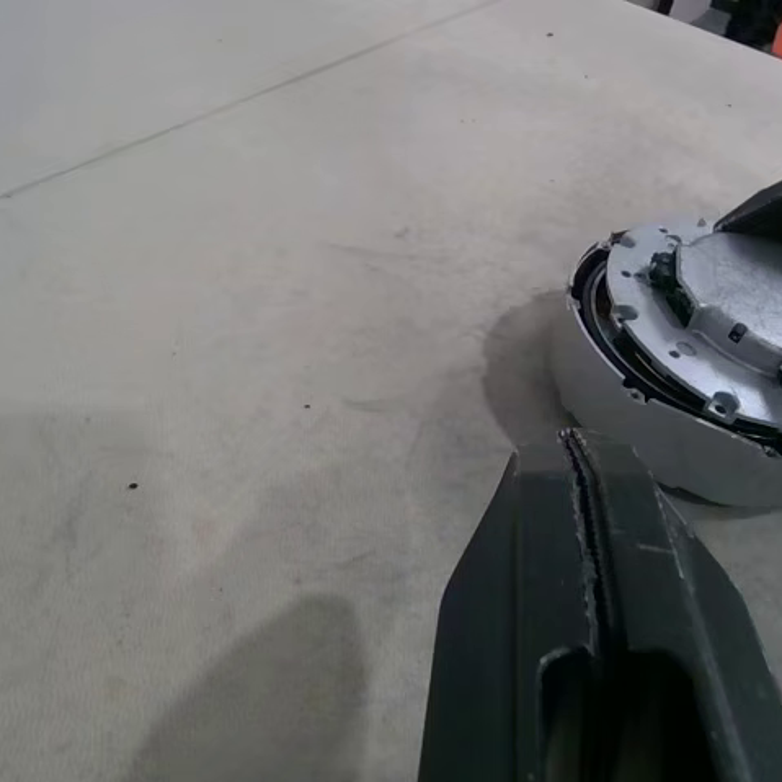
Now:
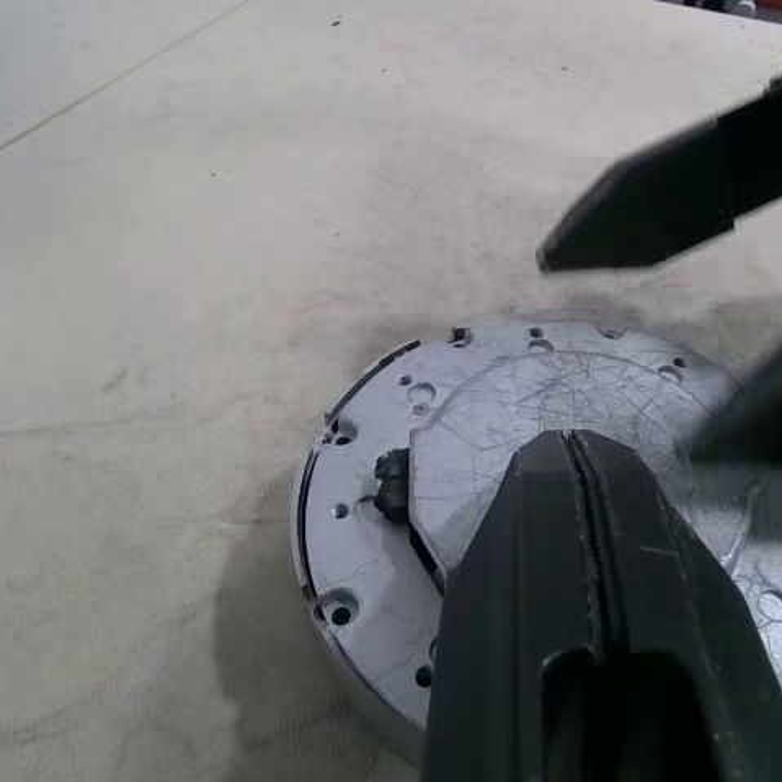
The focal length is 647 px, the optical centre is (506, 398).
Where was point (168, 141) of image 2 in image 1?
[429, 92]
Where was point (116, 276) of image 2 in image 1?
[399, 170]
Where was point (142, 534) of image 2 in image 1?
[425, 323]
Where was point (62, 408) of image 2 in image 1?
[369, 240]
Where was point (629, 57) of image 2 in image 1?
out of view
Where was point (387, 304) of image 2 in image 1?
[588, 232]
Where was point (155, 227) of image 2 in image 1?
[424, 146]
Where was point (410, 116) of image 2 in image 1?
[606, 114]
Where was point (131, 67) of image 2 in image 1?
[399, 37]
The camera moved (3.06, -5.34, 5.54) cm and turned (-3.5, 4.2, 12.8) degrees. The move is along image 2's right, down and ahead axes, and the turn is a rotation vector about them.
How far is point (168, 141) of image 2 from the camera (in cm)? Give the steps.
In image 1: (429, 92)
Lens distortion: small
With the camera's turn undone = (429, 92) rotated by (3.5, -4.2, -12.8) degrees = (304, 69)
Parallax in x = 304 − 168 = 136 px
Pixels from centre = 304 − 506 = -202 px
Depth = (focal length × move right − pixels from centre × move ahead) ÷ parallax = (647 × 3.06 − (-202) × 5.54) ÷ 136 = (1979.82 − (-1119.08)) ÷ 136 = 3098.9 ÷ 136 = 22.8 cm
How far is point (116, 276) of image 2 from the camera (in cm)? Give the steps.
In image 1: (399, 170)
Lens distortion: small
With the camera's turn undone = (399, 170) rotated by (3.5, -4.2, -12.8) degrees = (292, 157)
Parallax in x = 292 − 116 = 176 px
Pixels from centre = 292 − 506 = -214 px
Depth = (focal length × move right − pixels from centre × move ahead) ÷ parallax = (647 × 3.06 − (-214) × 5.54) ÷ 176 = (1979.82 − (-1185.56)) ÷ 176 = 3165.38 ÷ 176 = 18.0 cm
